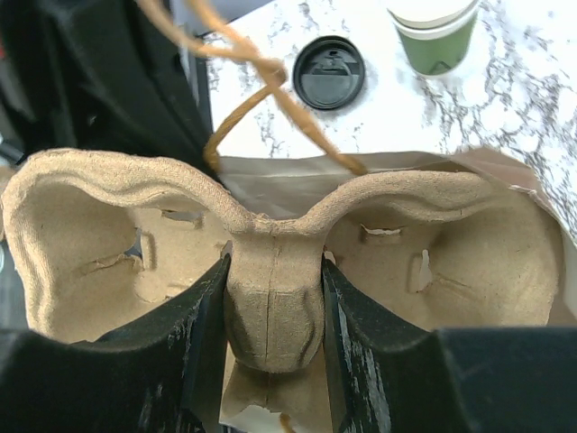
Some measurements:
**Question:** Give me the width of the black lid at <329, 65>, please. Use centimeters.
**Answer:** approx. 9.4 centimeters

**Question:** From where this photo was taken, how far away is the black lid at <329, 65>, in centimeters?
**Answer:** approx. 45.9 centimeters

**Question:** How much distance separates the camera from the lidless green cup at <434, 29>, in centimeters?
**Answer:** approx. 31.8 centimeters

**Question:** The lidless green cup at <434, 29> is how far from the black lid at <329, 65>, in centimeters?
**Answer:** approx. 16.4 centimeters

